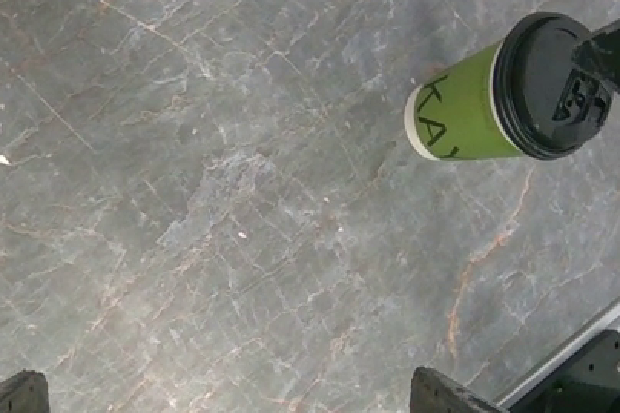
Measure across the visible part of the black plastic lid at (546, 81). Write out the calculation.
True size: about 8.6 cm
Edges: (525, 18), (570, 151)
Size in the image = sqrt((570 - 525)^2 + (151 - 18)^2) = 140 px
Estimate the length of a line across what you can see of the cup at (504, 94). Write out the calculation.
True size: about 8.1 cm
Edges: (477, 53), (545, 158)
Size in the image = sqrt((545 - 477)^2 + (158 - 53)^2) = 125 px
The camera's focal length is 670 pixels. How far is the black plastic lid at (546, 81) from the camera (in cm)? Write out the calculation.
Depth = focal length * true size / size in the image = 670 * 8.6 / 140 = 41.2 cm
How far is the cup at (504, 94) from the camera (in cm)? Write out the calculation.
Depth = focal length * true size / size in the image = 670 * 8.1 / 125 = 43.4 cm
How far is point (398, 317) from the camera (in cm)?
50.8
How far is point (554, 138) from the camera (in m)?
0.409
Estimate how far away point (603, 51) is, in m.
0.322
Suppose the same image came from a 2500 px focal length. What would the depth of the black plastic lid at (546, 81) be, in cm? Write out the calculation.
Depth = focal length * true size / size in the image = 2500 * 8.6 / 140 = 153.6 cm
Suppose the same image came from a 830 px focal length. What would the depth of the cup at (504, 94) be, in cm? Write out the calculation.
Depth = focal length * true size / size in the image = 830 * 8.1 / 125 = 53.8 cm
